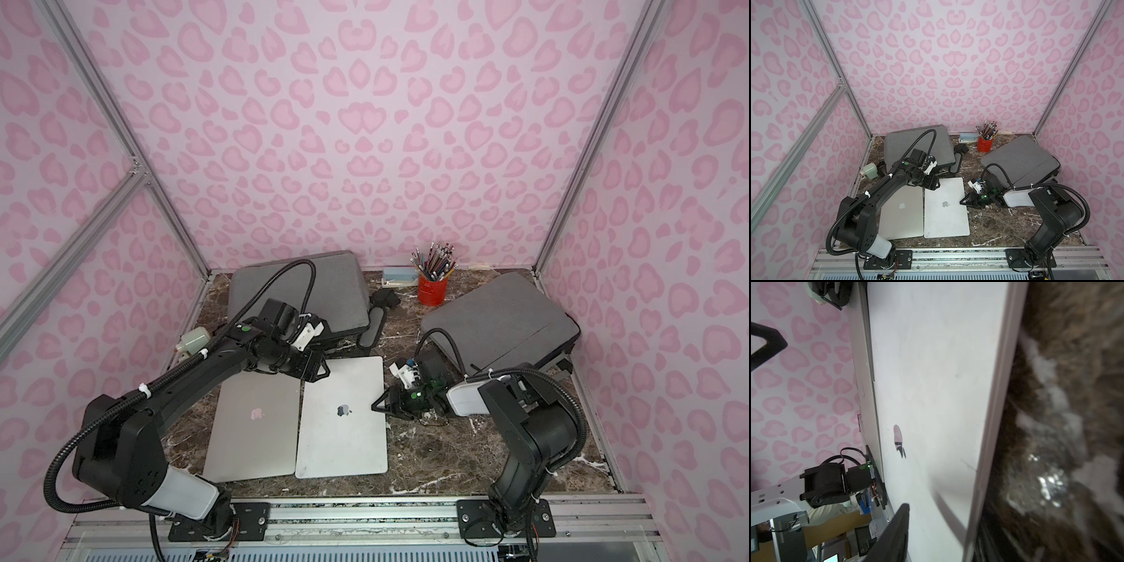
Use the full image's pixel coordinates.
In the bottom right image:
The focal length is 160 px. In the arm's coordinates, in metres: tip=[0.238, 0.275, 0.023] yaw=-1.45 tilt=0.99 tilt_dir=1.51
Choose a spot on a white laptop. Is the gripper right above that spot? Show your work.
White laptop: pixel (936, 378)
Where the gripper would land: (949, 507)
Gap right in the image: about -0.008 m
Gap up in the image: about 0.073 m
Image right, in the arm's axes = (cos(yaw), sin(yaw)) = (cos(-1.45), sin(-1.45)) = (0.121, -0.993)
Image up, in the arm's axes = (-sin(yaw), cos(yaw)) = (0.993, 0.121)
Move = gap right * image right + gap up * image up = -0.008 * (0.121, -0.993) + 0.073 * (0.993, 0.121) = (0.072, 0.017) m
New position = tip + move = (0.238, 0.275) + (0.072, 0.017) = (0.310, 0.292) m
Distance to move = sqrt(0.072^2 + 0.017^2) = 0.074 m
Lined up (within 0.02 m)? 0.074 >= 0.02, so no
